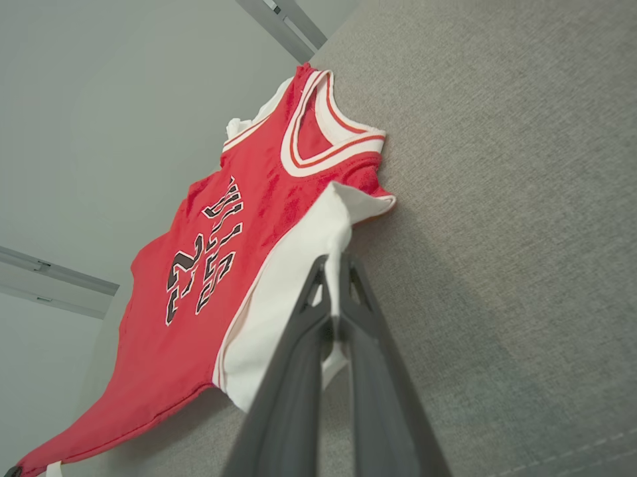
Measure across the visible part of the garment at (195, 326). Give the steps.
Physical size ≈ 31.4 cm
Edge pixels: (108, 448), (345, 117)
Apparent size = sqrt((345 - 108)^2 + (448 - 117)^2) = 407 px
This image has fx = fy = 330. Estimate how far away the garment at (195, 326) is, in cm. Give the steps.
Depth = focal length * physical size / apparent size = 330 * 31.4 / 407 = 25.5 cm
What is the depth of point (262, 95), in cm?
76.0
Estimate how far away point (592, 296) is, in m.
0.119
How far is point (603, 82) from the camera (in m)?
0.141
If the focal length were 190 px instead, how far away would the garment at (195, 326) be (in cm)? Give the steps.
Depth = focal length * physical size / apparent size = 190 * 31.4 / 407 = 14.7 cm
